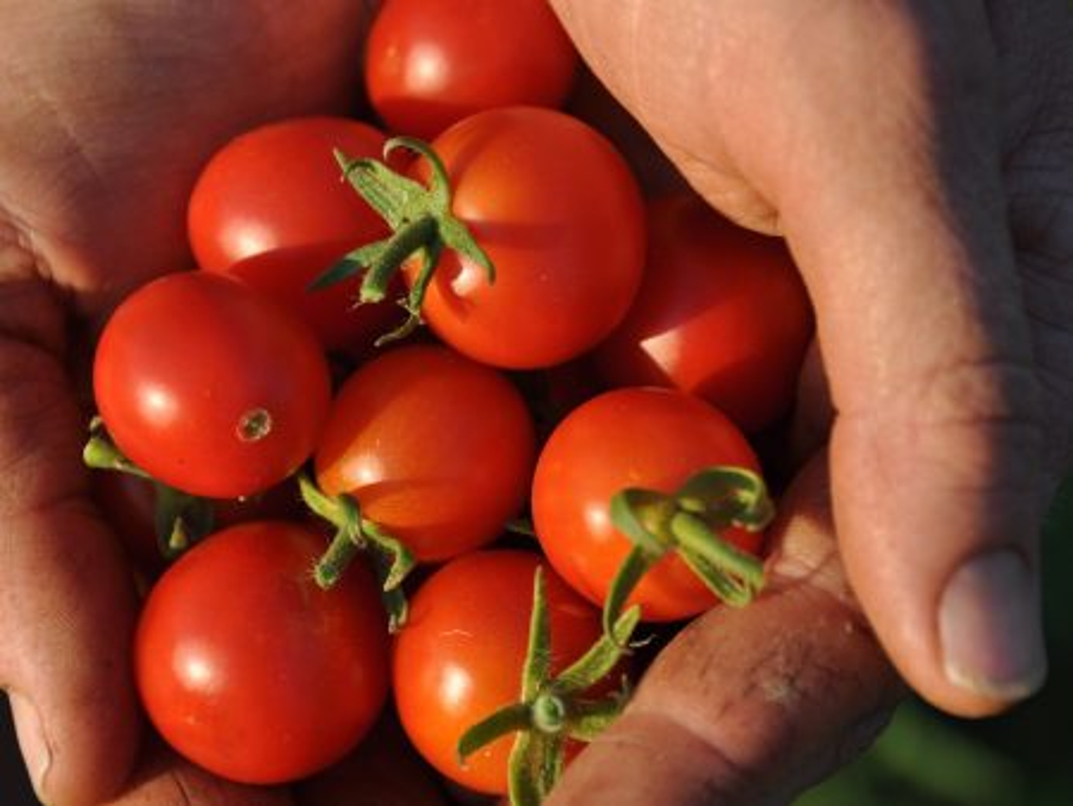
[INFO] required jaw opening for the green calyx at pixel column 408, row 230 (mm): 24
